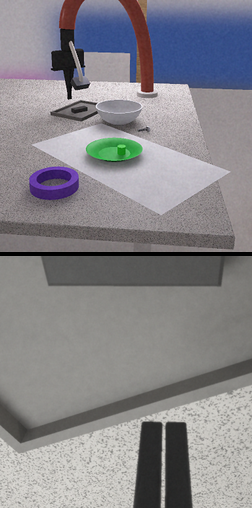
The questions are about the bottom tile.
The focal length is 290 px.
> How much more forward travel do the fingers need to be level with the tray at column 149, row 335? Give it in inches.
1.4 inches
